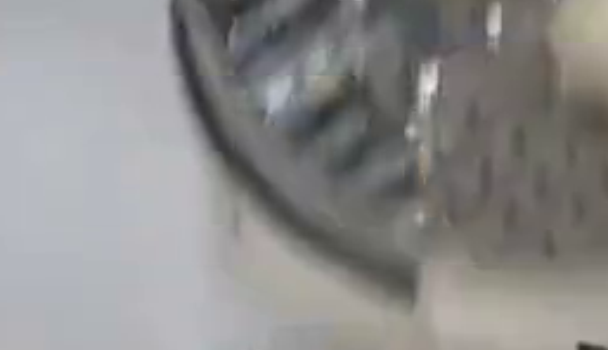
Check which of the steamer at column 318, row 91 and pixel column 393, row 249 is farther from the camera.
the steamer at column 318, row 91
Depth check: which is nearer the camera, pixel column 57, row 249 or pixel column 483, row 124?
pixel column 483, row 124
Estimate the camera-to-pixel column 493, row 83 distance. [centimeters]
37.8 centimetres
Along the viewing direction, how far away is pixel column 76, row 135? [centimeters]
50.8 centimetres
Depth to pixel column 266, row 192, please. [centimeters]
33.0 centimetres
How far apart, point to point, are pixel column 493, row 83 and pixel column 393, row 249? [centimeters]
11.8 centimetres
